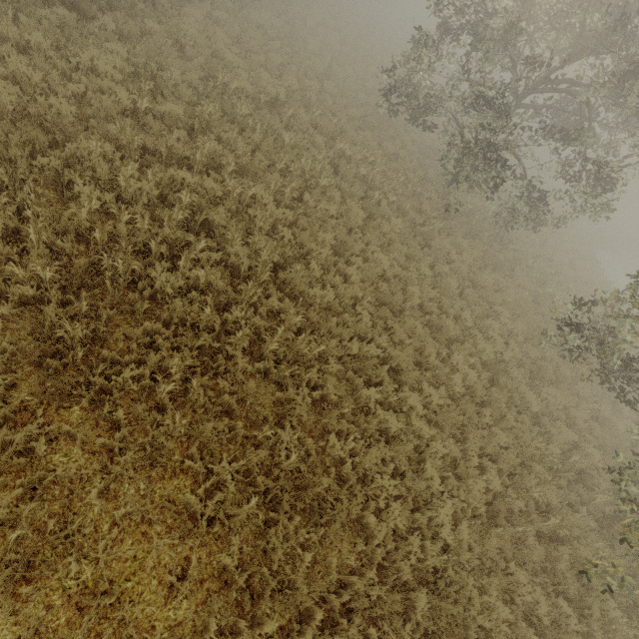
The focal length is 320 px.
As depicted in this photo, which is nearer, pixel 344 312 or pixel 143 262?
pixel 143 262

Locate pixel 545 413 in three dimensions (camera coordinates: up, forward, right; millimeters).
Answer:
(-2976, 10078, 7133)

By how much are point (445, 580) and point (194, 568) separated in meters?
4.30

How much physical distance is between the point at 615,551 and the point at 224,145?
14.9 meters

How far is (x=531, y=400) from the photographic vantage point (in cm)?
945

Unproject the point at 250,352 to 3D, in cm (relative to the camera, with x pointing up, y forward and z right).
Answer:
(-65, 618, -134)

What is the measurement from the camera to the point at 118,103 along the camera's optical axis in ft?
24.7

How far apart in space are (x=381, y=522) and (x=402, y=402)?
252 cm

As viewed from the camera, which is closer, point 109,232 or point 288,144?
point 109,232

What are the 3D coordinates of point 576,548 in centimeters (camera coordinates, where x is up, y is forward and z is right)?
(-522, 729, 586)

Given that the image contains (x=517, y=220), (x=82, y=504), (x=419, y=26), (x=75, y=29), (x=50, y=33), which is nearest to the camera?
(x=82, y=504)

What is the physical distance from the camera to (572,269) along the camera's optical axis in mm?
20906

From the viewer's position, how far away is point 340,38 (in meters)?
23.1

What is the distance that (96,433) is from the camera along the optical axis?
4.34 meters

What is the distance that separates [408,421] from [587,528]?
5.73 meters

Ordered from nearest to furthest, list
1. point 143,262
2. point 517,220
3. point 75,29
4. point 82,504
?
1. point 82,504
2. point 143,262
3. point 75,29
4. point 517,220

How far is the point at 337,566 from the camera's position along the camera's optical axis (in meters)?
4.96

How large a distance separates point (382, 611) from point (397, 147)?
58.6 feet

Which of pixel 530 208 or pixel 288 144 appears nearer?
pixel 288 144

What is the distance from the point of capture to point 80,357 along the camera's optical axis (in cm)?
452

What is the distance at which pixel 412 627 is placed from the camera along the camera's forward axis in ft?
16.1

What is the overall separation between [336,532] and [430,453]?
2872 mm

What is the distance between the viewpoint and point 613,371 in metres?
9.54
